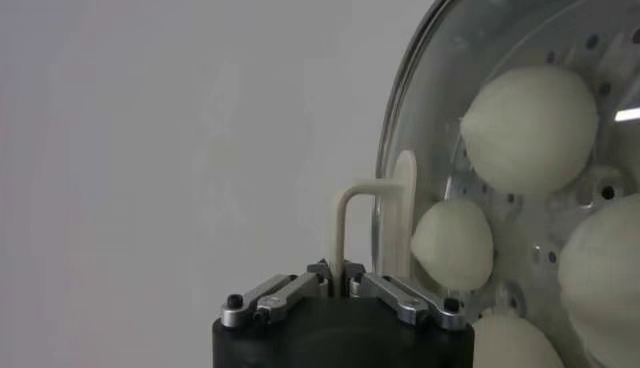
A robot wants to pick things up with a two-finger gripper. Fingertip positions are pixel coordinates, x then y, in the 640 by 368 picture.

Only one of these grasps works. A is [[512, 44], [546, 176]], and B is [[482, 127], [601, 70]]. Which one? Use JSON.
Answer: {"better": "B", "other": "blocked"}

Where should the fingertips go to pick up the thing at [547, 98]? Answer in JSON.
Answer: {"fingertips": [[525, 205], [535, 56]]}

